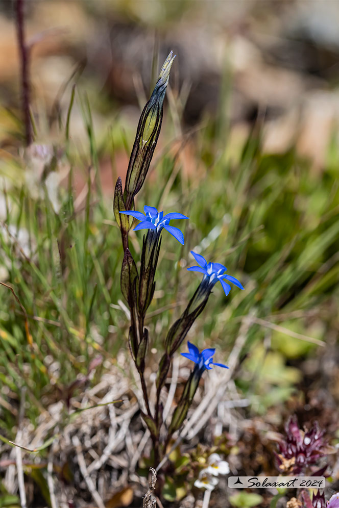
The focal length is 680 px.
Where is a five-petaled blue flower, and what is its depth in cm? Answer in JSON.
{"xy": [157, 221], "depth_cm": 11.8}
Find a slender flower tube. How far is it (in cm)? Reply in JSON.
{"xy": [151, 248], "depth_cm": 12.0}
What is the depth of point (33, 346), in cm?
16.2
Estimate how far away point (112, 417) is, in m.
0.162
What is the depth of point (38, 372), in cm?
16.1
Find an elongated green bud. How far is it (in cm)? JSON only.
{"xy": [147, 135], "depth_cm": 11.9}
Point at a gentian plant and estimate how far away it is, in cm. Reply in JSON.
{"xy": [147, 272], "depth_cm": 12.2}
